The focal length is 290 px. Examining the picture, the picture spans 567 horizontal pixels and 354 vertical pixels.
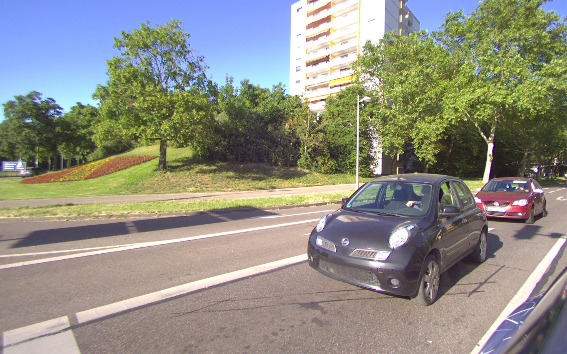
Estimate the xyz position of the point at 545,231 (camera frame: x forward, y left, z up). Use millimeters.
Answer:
(7737, -7019, -1465)

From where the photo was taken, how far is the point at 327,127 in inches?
1277

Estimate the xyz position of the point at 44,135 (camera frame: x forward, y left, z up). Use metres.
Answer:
(30.61, 24.56, 3.81)

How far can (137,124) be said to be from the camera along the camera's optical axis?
2150 centimetres

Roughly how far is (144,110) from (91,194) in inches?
263

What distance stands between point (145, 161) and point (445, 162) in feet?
157

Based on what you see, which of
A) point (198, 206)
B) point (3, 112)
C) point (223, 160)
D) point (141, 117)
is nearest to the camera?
point (198, 206)

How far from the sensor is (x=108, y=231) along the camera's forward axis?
782 cm

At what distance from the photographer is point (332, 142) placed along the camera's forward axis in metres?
31.8

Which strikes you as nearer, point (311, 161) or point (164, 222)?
point (164, 222)

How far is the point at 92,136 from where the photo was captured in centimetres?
2028

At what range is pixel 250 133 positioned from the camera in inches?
1132

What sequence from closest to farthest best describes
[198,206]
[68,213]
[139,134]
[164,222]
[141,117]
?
[164,222] < [68,213] < [198,206] < [141,117] < [139,134]

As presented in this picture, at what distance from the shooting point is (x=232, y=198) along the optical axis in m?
15.6

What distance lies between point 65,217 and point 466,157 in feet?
196

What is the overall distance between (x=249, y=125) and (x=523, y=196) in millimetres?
24057

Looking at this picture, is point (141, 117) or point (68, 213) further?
point (141, 117)

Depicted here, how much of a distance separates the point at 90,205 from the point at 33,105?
24.3 meters

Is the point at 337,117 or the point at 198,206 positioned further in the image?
the point at 337,117

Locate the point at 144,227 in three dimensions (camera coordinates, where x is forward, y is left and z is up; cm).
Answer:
(827, 381, -148)

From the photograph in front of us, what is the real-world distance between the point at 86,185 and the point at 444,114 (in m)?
36.0

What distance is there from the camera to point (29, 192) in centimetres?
1943

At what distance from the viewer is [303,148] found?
28.9 metres
